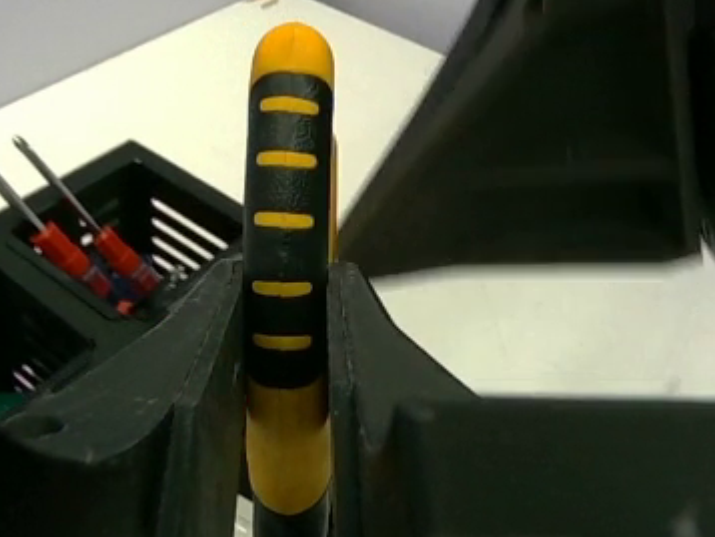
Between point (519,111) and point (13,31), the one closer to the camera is point (519,111).
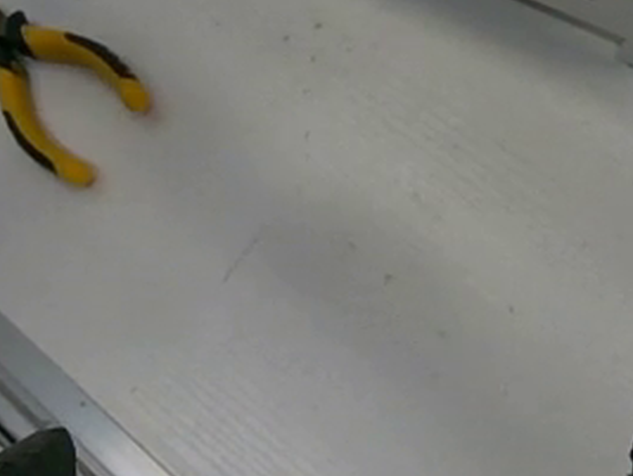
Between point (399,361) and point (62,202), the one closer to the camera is point (399,361).
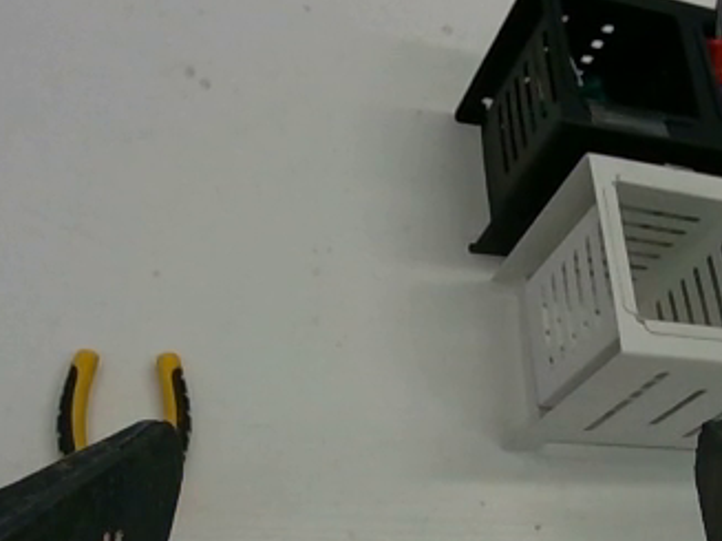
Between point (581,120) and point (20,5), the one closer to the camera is point (581,120).
